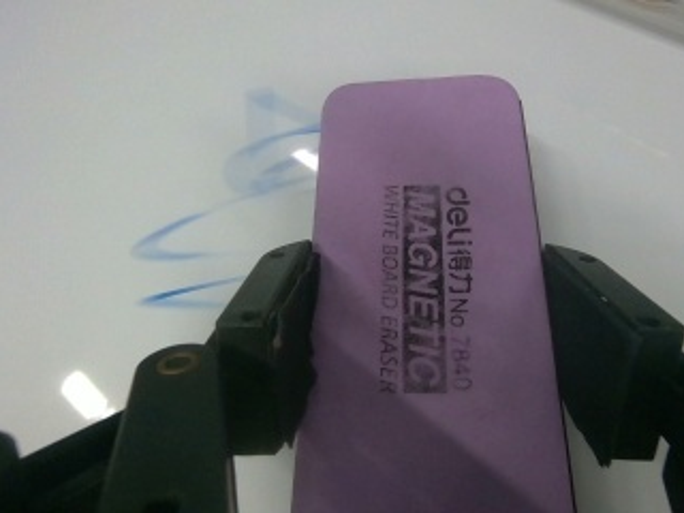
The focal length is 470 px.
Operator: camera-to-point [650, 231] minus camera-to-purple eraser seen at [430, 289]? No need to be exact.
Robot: ~4 cm
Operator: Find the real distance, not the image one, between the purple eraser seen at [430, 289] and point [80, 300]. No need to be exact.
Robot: ~11 cm
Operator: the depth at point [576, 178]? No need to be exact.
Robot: ~13 cm
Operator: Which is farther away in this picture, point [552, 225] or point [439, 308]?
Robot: point [552, 225]
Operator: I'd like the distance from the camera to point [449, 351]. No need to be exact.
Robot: ~8 cm
